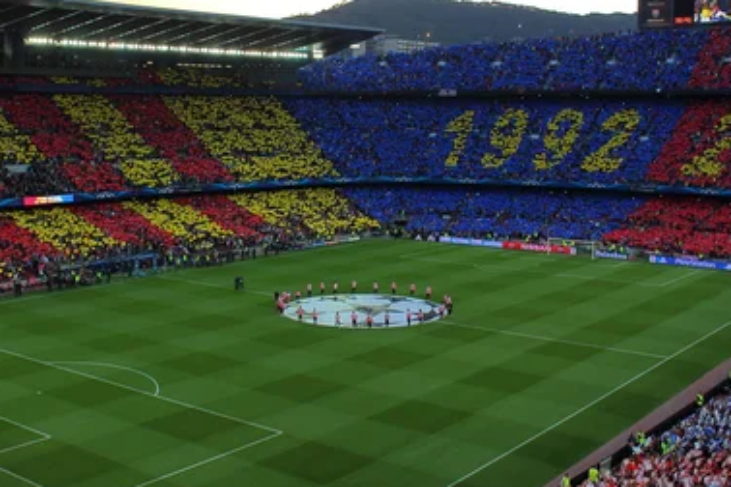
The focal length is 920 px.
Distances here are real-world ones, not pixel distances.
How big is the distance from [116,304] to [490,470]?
87.8 ft

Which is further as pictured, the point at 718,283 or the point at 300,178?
the point at 300,178

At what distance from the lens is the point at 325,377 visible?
113ft

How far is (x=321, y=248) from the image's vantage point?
6771 centimetres

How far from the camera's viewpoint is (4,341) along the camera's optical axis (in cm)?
3982

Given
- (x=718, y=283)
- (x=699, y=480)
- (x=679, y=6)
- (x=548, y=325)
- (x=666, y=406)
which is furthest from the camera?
(x=679, y=6)

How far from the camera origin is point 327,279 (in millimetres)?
54810

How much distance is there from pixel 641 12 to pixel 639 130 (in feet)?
37.5

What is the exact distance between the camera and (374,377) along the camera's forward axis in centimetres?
3456

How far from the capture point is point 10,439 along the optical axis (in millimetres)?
28151

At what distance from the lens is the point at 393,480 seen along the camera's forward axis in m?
25.3

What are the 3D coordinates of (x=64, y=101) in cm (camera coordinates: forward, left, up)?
(7160, 2391, 1128)

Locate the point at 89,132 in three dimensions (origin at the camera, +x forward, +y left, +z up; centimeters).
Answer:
(6968, 2126, 856)

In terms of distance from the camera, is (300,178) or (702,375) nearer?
(702,375)

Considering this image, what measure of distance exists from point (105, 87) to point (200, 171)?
39.2ft

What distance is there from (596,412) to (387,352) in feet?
32.4

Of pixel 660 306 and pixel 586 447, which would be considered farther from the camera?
pixel 660 306

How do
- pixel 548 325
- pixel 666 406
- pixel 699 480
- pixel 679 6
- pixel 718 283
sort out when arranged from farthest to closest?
pixel 679 6 → pixel 718 283 → pixel 548 325 → pixel 666 406 → pixel 699 480

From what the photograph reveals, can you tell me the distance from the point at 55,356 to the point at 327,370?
1129 cm

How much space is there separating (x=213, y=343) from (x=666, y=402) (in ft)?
59.7

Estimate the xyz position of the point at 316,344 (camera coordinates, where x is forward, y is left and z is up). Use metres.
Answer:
(39.42, 2.12, -4.32)

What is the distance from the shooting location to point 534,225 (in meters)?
71.4

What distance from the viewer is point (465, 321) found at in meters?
43.5
